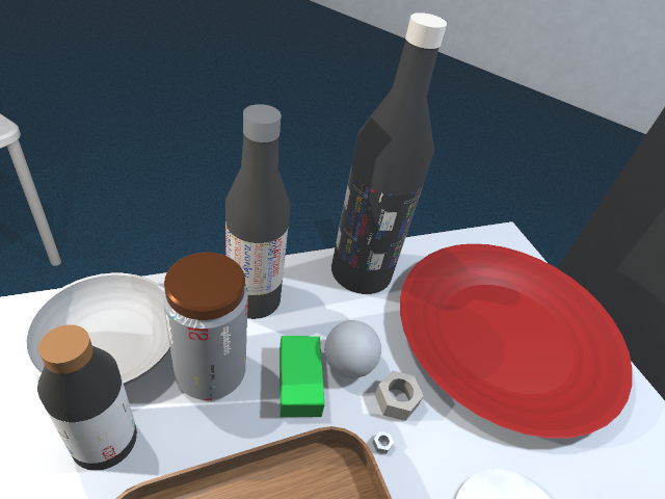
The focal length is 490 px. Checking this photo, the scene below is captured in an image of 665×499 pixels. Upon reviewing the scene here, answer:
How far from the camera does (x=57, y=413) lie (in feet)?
1.106

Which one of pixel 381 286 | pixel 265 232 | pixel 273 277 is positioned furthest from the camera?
pixel 381 286

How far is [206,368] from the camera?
418mm

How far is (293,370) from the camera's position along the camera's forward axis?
46.8 cm

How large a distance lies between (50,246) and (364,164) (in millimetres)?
1283

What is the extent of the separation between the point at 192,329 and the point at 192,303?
0.023 metres

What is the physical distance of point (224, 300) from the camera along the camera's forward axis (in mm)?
375

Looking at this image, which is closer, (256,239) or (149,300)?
(256,239)

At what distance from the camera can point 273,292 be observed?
51.9 cm

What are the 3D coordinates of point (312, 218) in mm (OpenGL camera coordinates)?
(-74, 112, -1799)

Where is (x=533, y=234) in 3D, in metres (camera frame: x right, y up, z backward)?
(0.782, 0.059, -1.917)

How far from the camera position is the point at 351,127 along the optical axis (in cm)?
229.6

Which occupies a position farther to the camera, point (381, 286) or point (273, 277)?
point (381, 286)

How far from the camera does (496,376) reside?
521 millimetres

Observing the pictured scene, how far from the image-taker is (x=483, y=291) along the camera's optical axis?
0.608 metres

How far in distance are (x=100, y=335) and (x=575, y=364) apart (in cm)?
50.5

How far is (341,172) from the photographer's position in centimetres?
203.2

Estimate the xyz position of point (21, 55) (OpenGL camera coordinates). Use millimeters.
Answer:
(-1475, 919, -2337)

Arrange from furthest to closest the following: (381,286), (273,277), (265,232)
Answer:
(381,286) → (273,277) → (265,232)

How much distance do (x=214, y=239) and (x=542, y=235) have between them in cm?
124.5

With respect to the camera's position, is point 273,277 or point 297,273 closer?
point 273,277

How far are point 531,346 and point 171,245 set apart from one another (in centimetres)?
129.6

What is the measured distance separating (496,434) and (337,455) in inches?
6.30
